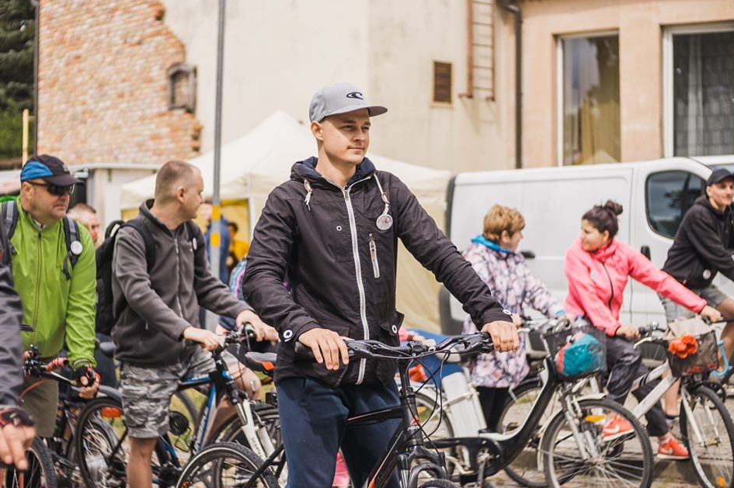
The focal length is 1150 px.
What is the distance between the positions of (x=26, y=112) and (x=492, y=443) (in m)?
16.2

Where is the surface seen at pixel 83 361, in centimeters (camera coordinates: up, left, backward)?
(-55, 133, -543)

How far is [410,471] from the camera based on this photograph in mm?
3610

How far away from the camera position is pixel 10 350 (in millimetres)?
2543

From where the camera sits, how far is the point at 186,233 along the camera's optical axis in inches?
223

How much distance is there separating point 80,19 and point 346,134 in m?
18.3

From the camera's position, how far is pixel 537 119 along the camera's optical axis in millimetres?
17373

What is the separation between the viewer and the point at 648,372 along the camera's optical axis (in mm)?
6703

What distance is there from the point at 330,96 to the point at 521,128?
14.2 metres

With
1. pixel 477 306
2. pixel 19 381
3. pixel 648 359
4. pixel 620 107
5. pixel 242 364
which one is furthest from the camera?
pixel 620 107

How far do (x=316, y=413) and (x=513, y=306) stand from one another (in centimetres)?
324

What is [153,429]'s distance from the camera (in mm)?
5399

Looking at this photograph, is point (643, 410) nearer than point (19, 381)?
No

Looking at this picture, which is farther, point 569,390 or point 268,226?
point 569,390

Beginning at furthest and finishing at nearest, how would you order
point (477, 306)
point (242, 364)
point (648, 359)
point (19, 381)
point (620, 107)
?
point (620, 107), point (648, 359), point (242, 364), point (477, 306), point (19, 381)

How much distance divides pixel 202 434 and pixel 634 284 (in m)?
5.72

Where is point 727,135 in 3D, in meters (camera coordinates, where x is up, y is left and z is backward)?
(1.51, -5.02, -16.08)

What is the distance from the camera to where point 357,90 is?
373 cm

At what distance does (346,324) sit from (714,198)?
5039 mm

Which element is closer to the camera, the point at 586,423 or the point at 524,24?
the point at 586,423

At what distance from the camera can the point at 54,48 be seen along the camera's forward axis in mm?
21296

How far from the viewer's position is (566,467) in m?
6.13

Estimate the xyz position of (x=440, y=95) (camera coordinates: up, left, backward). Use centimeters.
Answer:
(223, -109, -1730)
